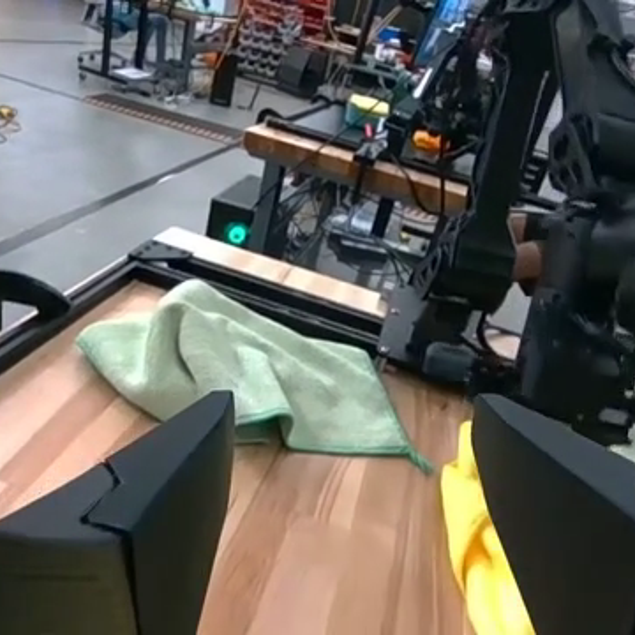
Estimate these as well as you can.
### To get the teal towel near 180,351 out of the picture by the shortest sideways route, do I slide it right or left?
Left.

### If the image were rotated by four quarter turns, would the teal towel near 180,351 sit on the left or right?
Left.

